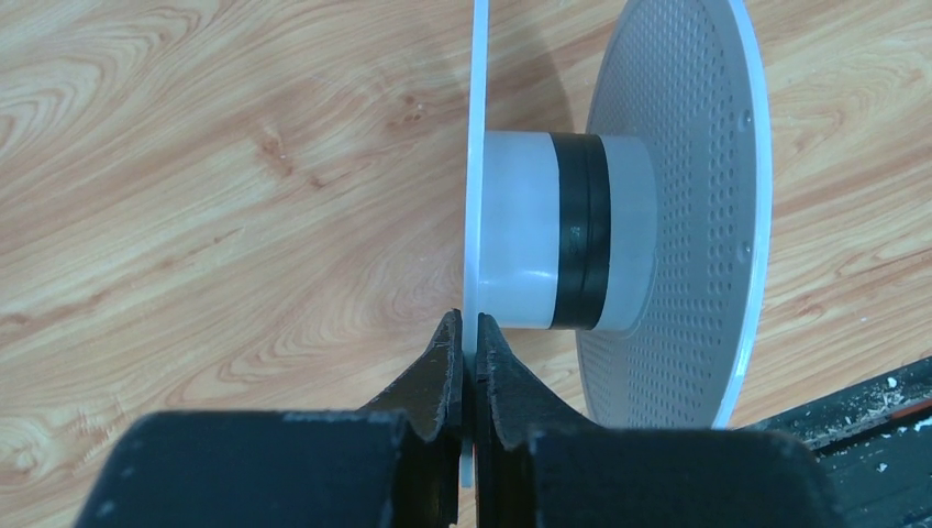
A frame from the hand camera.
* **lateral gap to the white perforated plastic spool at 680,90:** 0.065 m to the right.
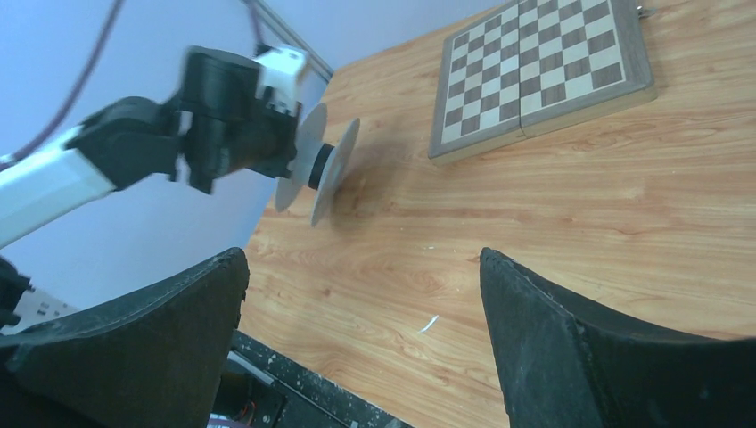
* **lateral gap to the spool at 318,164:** 0.075 m to the left.
